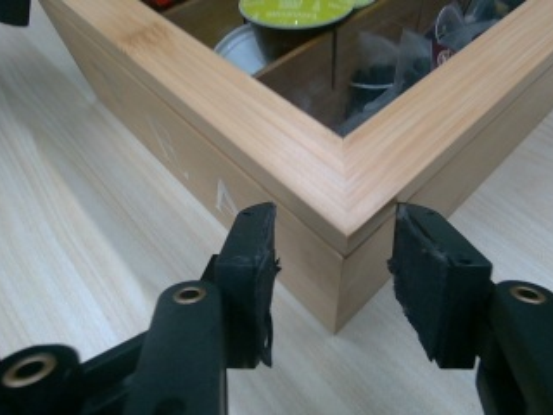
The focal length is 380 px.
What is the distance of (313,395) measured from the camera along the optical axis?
15.1 cm

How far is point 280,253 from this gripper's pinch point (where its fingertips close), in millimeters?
35

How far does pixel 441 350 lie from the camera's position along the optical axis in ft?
0.238

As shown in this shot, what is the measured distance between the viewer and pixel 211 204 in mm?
192

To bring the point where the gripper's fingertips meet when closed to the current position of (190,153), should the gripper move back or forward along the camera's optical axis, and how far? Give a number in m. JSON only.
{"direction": "forward", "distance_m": 0.048}

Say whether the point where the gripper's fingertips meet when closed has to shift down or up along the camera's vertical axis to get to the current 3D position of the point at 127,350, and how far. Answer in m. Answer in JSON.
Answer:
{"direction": "down", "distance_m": 0.018}

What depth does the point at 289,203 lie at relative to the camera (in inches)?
3.96

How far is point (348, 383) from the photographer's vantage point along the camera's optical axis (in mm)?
152

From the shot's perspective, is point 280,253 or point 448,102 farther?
point 280,253

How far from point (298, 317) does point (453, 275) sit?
112 millimetres

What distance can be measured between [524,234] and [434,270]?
0.477 ft

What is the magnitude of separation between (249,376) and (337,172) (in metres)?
0.101

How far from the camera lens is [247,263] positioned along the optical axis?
0.069m

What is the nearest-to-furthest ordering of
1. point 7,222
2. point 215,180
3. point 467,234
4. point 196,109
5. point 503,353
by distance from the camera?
point 503,353
point 196,109
point 215,180
point 467,234
point 7,222

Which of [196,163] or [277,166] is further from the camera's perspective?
[196,163]

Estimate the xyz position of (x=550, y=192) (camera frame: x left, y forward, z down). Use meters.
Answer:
(-0.149, 0.194, -0.008)

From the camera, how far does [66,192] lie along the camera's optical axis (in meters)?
0.224

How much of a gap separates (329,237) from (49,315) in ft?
0.491

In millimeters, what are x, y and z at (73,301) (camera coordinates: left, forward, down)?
(96, 185, 45)

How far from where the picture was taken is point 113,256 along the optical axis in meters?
0.197

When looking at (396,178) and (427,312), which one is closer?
(427,312)

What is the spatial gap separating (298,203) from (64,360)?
0.211ft

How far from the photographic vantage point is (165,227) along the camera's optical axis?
20.4 centimetres

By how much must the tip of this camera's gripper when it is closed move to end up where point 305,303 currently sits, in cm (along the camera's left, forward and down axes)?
(0.4, 5.6, 3.6)

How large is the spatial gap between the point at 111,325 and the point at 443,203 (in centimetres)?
15.7

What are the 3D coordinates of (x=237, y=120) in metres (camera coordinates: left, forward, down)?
(0.012, 0.119, -0.027)

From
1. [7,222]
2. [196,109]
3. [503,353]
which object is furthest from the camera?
[7,222]
